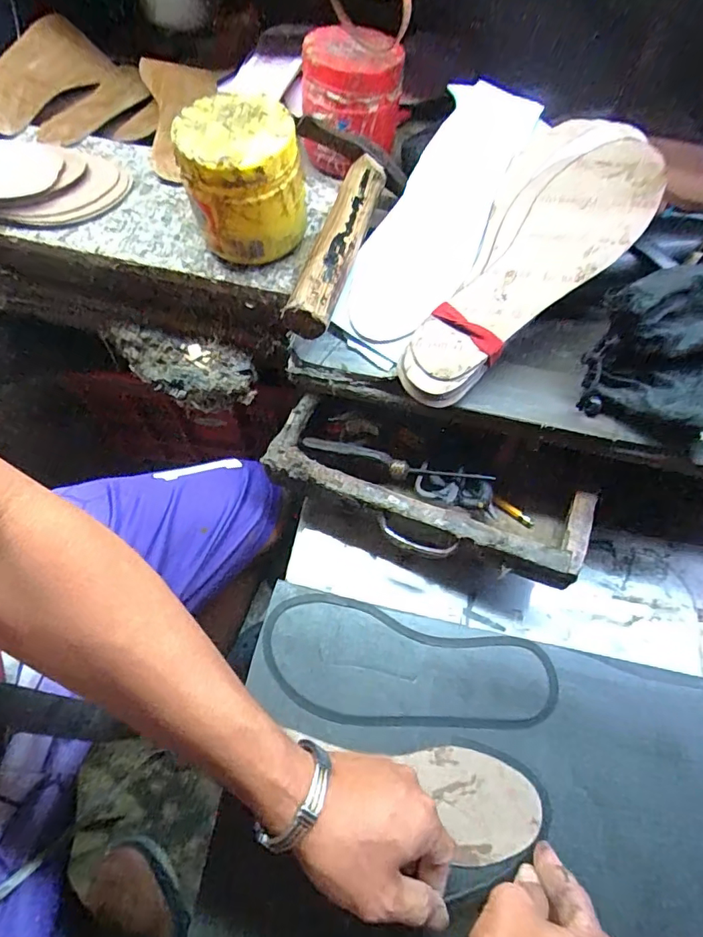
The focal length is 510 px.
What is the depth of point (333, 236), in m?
0.411
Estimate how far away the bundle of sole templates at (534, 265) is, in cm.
40.0
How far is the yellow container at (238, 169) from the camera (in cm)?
41.8
